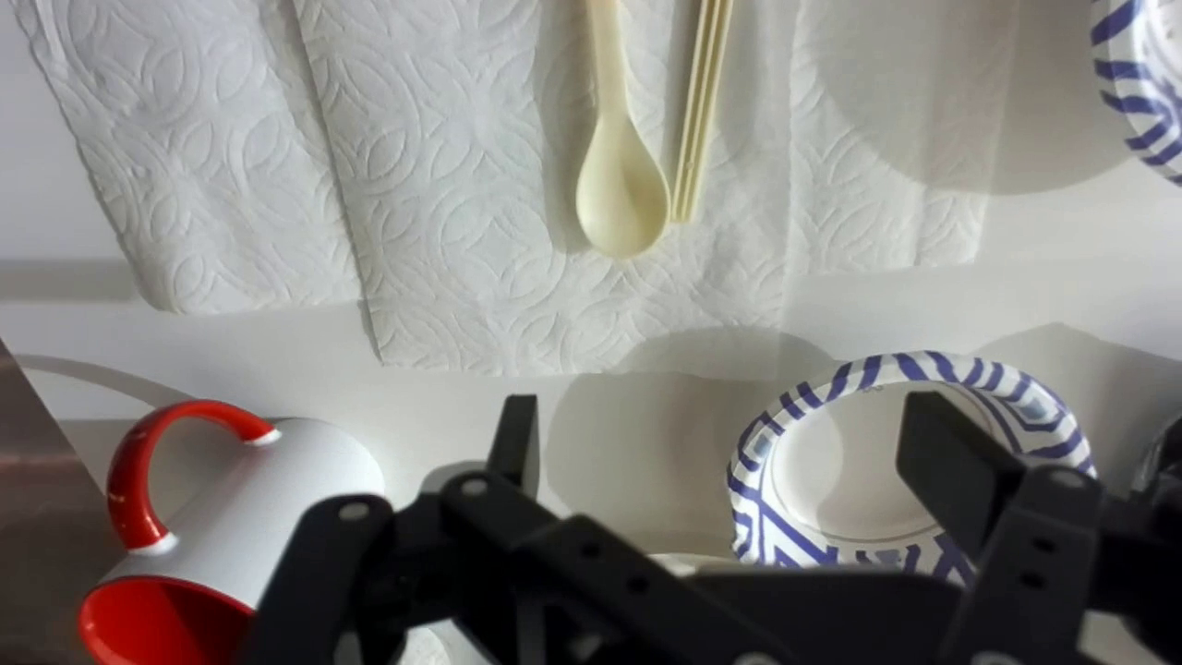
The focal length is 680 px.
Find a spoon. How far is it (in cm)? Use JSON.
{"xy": [621, 190], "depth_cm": 26.4}
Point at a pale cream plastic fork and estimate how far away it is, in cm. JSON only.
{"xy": [704, 54], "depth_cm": 23.9}
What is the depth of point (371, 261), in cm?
29.5
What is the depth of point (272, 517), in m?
0.288
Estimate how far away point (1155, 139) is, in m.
0.204
